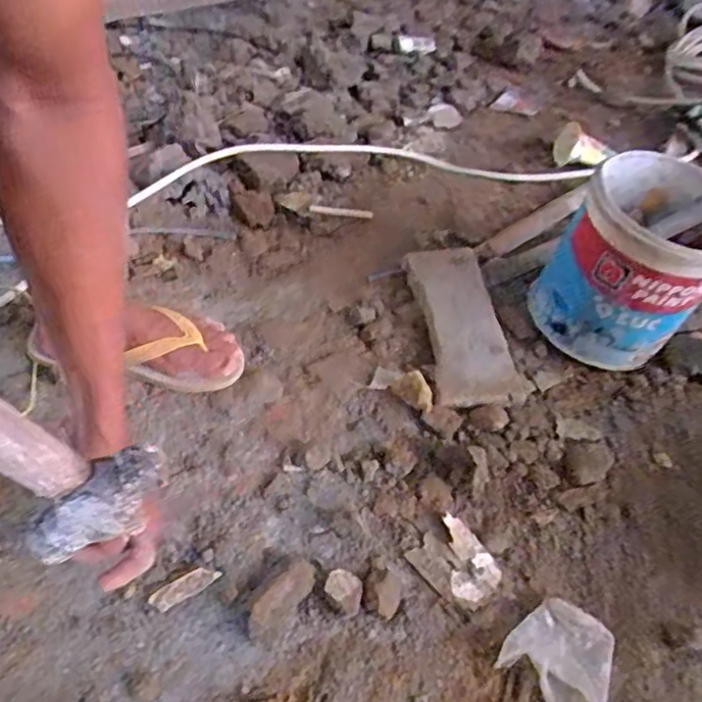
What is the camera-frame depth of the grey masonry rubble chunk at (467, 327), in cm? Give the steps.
Edge pixels: (449, 249), (486, 405)
Real size across the view ~ 20.7 cm
Apparent size = sqrt((486 - 449)**2 + (405 - 249)**2) = 160 px
Focal length ~ 660 px
Depth = focal length * real size / apparent size = 660 * 20.7 / 160 = 85.4 cm
